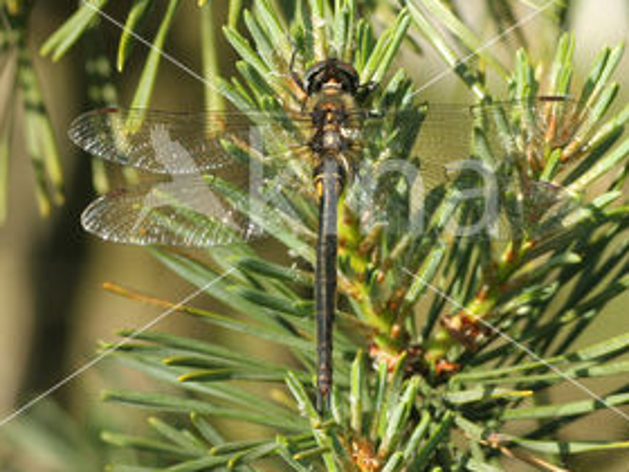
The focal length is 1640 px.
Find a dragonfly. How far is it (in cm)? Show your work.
Location: (326, 167)
Opposite edges: (84, 212), (560, 153)
Size in pixels = sqrt((560 - 84)**2 + (212 - 153)**2) = 480 px
Actual size ~ 8.3 cm
Depth = focal length * actual size / size in pixels = 1640 * 8.3 / 480 = 28.4 cm
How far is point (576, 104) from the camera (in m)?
0.269
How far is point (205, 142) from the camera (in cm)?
33.1
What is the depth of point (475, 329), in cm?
28.0
